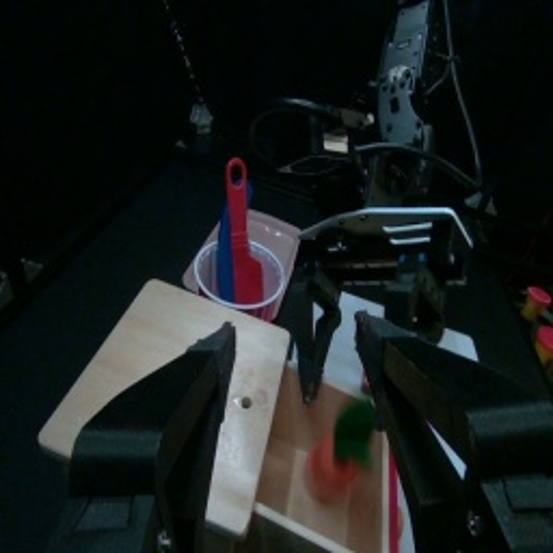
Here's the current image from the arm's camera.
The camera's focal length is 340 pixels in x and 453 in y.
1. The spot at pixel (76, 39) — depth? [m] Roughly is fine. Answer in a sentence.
The distance between the lens and the spot at pixel (76, 39) is 0.35 m.
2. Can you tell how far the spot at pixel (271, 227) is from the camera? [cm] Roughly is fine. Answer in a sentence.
The range from the camera to the spot at pixel (271, 227) is 47 cm.
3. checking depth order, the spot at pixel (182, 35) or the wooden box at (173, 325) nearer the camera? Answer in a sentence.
Looking at the spot at pixel (182, 35) and the wooden box at (173, 325), what sits nearer the lens is the wooden box at (173, 325).
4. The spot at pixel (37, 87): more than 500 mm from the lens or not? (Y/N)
N.
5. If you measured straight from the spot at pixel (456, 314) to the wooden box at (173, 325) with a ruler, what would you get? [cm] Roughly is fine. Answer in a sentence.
The wooden box at (173, 325) lies at a distance from the spot at pixel (456, 314) of about 34 cm.
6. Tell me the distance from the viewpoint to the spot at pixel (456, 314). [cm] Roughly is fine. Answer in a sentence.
Looking through the camera, the spot at pixel (456, 314) is about 41 cm away.
